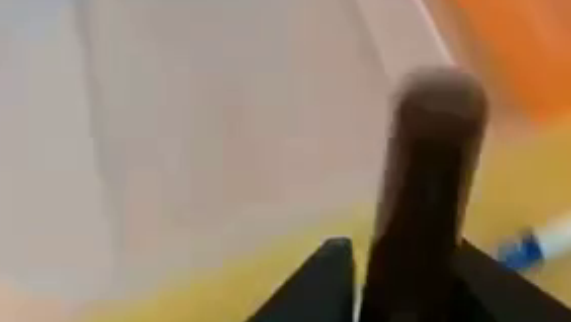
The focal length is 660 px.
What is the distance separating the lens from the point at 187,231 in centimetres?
22.9

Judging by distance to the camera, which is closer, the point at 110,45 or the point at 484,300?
the point at 484,300

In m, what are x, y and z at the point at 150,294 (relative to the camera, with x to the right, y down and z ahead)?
(-0.045, 0.045, 0.223)

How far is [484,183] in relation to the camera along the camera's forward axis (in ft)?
0.695

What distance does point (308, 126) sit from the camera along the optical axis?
0.235m

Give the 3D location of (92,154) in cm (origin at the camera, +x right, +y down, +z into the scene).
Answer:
(-7.2, -0.2, 25.1)

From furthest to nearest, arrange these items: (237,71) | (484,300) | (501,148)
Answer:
(237,71), (501,148), (484,300)

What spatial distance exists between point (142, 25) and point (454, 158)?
217 mm

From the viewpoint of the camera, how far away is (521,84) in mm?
224

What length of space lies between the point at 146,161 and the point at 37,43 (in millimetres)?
80

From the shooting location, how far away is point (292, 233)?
0.220m

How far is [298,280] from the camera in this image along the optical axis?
8.7 centimetres

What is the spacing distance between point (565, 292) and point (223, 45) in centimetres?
15.2

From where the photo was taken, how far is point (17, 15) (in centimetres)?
28.8

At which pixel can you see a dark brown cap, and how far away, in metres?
(422, 187), 0.079 metres

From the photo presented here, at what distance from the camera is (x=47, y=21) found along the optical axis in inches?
11.16

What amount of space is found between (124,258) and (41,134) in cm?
6.5

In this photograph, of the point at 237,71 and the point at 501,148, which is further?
the point at 237,71
